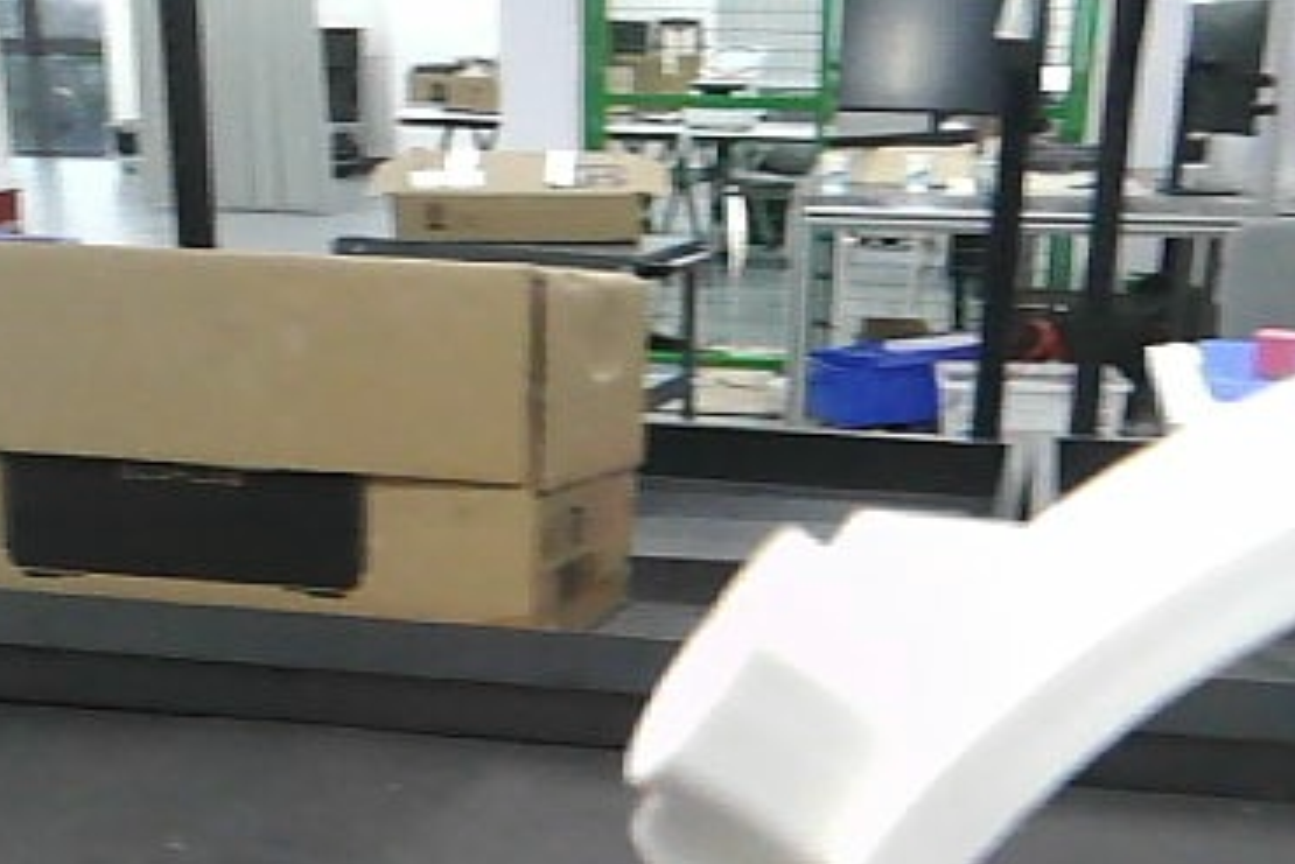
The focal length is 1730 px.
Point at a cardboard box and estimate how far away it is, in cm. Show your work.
Pixel: (243, 428)
Edge pixels: (223, 604), (242, 255)
Size in pixels = √((242 - 223)² + (604 - 255)²) = 350 px
Real size ≈ 22.6 cm
Depth = focal length · real size / size in pixels = 1730 · 22.6 / 350 = 111.7 cm
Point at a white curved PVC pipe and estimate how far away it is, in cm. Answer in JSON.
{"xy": [904, 680], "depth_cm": 8.7}
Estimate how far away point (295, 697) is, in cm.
113.4
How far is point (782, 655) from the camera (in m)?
0.088
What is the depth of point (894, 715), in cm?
8.5
